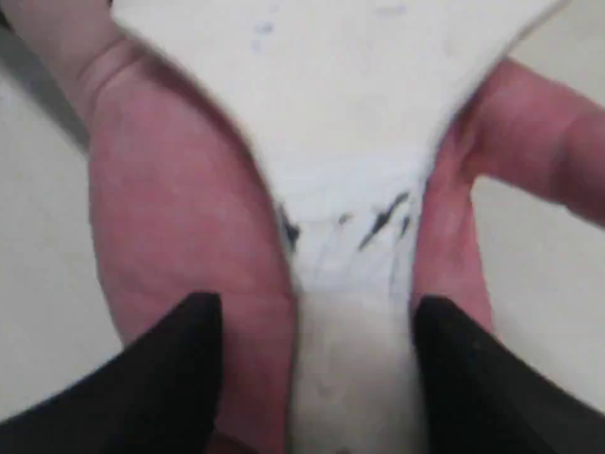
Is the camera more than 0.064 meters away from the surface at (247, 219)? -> Yes.
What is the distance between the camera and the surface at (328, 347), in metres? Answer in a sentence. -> Looking through the camera, the surface at (328, 347) is about 0.110 meters away.
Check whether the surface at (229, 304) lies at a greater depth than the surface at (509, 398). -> Yes.
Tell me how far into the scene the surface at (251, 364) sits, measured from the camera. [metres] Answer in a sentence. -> Measured from the camera, the surface at (251, 364) is 0.118 meters away.
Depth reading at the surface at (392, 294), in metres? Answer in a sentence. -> The camera sees the surface at (392, 294) at a depth of 0.111 meters.
